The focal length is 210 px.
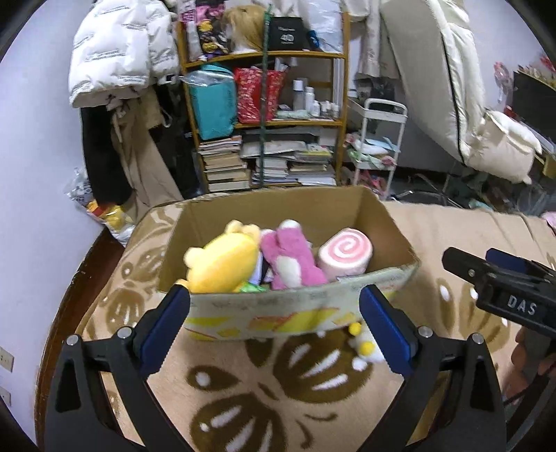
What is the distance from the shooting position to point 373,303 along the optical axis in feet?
0.29

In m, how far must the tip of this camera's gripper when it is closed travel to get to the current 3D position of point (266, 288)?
0.13

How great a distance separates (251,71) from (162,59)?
36.2 cm

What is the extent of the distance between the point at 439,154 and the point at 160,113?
172.7cm

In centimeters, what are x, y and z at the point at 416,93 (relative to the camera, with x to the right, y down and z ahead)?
(62.6, -58.7, 64.6)

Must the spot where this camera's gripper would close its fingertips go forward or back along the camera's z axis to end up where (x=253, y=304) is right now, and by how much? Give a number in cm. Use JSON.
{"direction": "forward", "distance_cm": 3.5}

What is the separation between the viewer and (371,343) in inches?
7.10

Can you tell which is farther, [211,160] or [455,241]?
[211,160]

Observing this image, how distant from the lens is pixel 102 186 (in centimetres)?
67.1

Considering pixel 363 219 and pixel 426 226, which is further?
pixel 426 226

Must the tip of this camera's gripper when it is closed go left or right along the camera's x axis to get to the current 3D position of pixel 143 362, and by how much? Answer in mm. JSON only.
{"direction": "left", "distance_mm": 47}

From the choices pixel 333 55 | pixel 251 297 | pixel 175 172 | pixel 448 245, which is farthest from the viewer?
pixel 175 172

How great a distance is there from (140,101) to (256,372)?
39.90 inches

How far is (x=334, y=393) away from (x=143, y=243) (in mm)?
419

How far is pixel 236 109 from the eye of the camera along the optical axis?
2.652 ft

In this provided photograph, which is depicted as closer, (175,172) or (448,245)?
(448,245)

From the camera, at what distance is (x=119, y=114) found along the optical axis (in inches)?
23.21

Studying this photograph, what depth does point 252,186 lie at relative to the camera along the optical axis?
3.459 feet

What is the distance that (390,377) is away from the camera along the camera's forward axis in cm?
18.2

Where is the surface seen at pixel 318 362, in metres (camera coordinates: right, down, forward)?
(0.052, 0.159, 0.209)

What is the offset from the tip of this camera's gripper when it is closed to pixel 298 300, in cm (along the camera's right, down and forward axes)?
(2.0, 2.6, 3.7)

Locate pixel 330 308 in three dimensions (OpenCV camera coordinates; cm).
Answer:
(5.3, 7.9, 18.9)

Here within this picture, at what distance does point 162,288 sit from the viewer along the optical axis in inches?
6.48

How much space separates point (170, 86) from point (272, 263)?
1042mm

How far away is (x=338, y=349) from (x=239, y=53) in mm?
1008

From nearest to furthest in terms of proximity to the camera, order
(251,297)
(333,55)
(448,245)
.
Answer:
1. (251,297)
2. (448,245)
3. (333,55)

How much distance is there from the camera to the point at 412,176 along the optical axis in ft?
4.00
